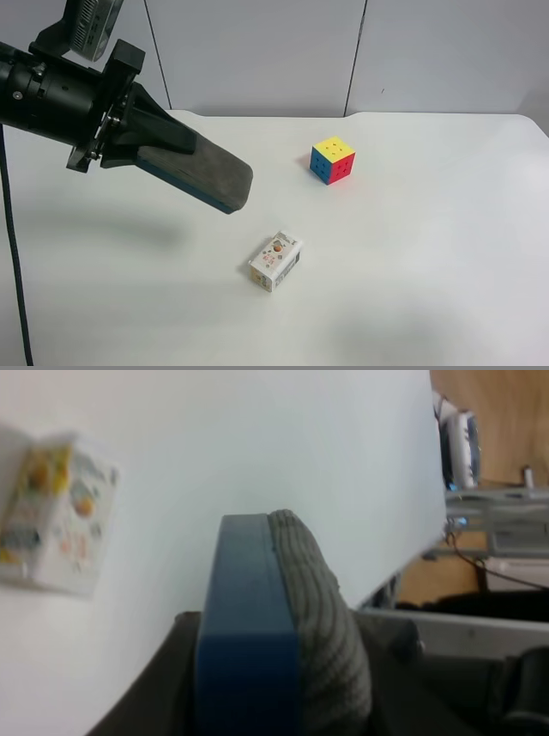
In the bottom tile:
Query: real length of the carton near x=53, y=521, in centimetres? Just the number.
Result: 8.2
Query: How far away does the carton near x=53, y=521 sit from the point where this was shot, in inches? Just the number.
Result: 11.6
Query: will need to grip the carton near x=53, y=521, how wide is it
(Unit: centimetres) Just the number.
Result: 5.3
